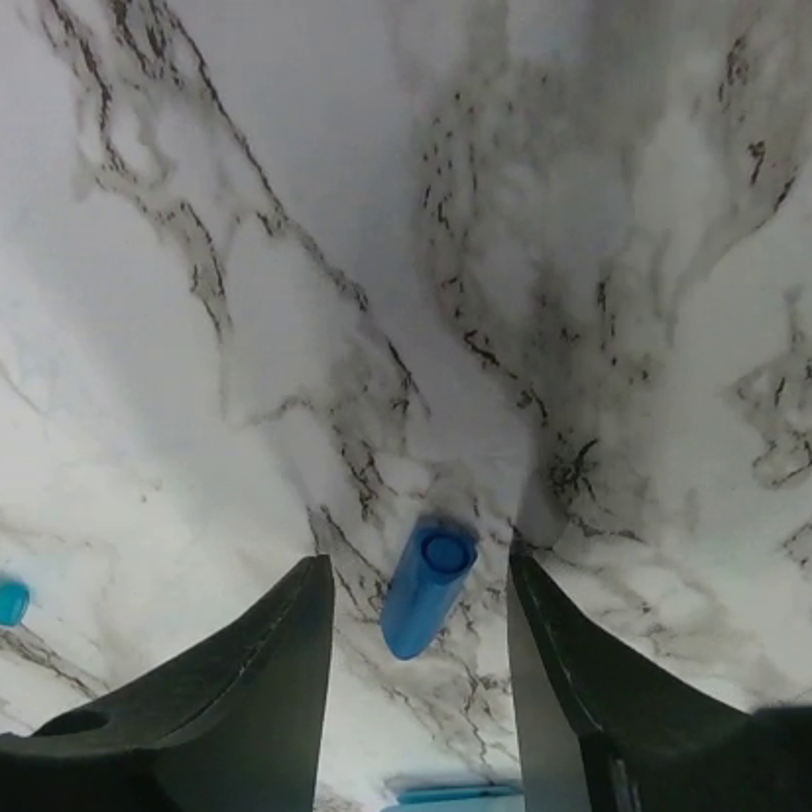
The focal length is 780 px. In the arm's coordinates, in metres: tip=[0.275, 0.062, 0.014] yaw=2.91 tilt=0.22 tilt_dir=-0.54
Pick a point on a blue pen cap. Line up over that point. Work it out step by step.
Blue pen cap: pixel (439, 555)
Going straight down, the gripper lands at: (420, 578)
Error right in the picture ~ 0.005 m
Error up in the picture ~ 0.009 m
Picture right, in the arm's axes = (cos(yaw), sin(yaw)) = (cos(2.91), sin(2.91)) = (-0.973, 0.230)
Picture up, in the arm's axes = (-sin(yaw), cos(yaw)) = (-0.230, -0.973)
Move = error right * picture right + error up * picture up = 0.005 * (-0.973, 0.230) + 0.009 * (-0.230, -0.973) = (-0.007, -0.008) m
New position = tip + move = (0.275, 0.062) + (-0.007, -0.008) = (0.268, 0.054) m
Distance to move = sqrt((-0.007)**2 + (-0.008)**2) = 0.011 m
Lined up before the move (within 0.02 m)? 0.011 < 0.02, so yes
